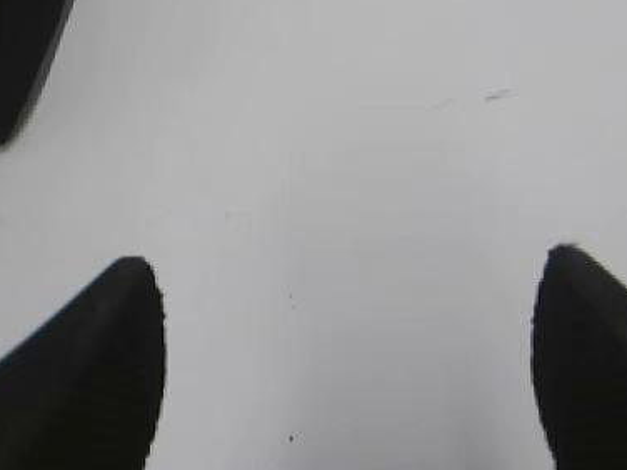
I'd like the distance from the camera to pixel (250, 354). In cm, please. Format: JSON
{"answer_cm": 35}
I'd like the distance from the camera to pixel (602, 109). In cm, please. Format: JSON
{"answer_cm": 39}
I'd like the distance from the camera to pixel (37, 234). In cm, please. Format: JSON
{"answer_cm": 37}
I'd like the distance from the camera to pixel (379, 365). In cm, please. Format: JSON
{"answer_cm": 34}
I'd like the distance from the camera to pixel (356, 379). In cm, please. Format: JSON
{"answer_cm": 34}
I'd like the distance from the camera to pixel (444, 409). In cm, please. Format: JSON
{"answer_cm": 33}
